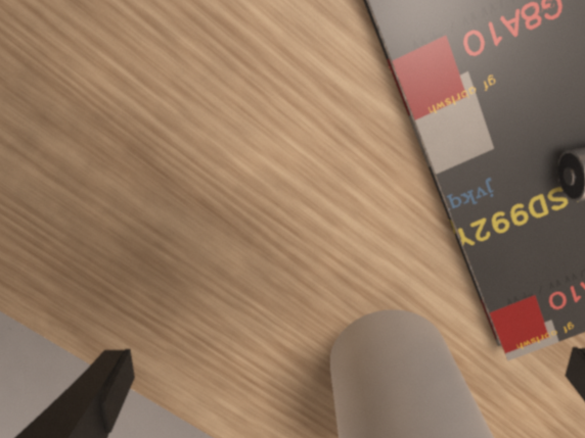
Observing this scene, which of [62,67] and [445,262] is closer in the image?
[62,67]

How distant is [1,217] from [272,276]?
0.159 m

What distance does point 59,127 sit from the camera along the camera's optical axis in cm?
25.6

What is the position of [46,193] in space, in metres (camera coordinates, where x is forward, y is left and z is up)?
(0.269, 0.138, 0.014)

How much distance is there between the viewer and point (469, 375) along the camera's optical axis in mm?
315

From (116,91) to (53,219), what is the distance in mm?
84

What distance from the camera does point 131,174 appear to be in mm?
265

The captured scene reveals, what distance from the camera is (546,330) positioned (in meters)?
0.285

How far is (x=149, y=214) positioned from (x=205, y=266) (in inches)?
1.75

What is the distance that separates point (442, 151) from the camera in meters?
0.246

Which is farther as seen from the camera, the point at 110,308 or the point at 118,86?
the point at 110,308

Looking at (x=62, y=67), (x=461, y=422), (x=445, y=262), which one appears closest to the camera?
(x=461, y=422)

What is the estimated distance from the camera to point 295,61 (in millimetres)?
244

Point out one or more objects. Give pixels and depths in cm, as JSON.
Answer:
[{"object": "book", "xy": [509, 126], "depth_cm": 24.1}, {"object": "mug", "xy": [403, 392], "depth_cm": 23.0}]

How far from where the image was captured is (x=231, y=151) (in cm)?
26.1

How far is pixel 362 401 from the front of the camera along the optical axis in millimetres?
239

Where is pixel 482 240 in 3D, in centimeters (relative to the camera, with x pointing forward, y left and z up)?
(26.4, -10.5, -1.2)

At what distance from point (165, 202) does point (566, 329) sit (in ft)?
0.811
